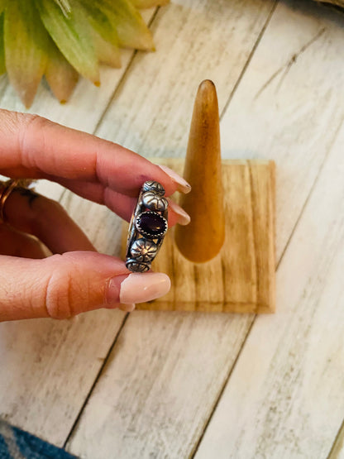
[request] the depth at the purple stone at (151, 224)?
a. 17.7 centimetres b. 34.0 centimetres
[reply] a
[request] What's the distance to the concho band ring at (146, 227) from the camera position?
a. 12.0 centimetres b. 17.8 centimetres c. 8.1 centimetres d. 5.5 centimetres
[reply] b
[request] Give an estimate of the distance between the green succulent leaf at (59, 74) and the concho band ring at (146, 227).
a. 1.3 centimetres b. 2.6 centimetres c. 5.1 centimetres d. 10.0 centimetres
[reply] d
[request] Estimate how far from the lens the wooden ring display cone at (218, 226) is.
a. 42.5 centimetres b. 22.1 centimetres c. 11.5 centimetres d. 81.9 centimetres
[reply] b
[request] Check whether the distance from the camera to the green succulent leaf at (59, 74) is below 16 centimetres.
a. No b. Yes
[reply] a
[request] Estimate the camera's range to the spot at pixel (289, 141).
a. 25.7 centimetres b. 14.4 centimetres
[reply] a
